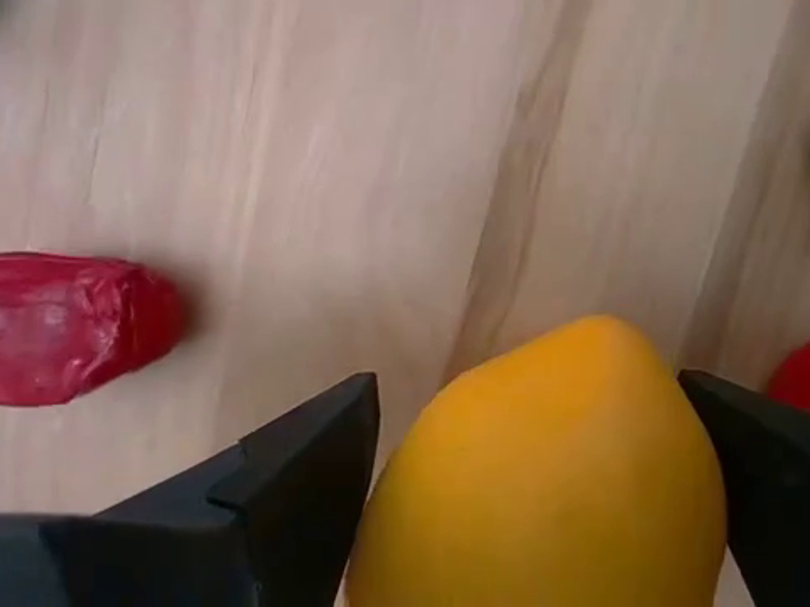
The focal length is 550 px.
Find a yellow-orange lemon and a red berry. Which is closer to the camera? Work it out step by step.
Yellow-orange lemon: pixel (556, 456), depth ≈ 7.3 cm
Red berry: pixel (49, 326), depth ≈ 9.5 cm
Comparison: 7.3 < 9.5
Answer: yellow-orange lemon
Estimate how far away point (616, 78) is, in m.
0.109
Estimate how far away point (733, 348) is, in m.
0.117
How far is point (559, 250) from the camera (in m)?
0.114
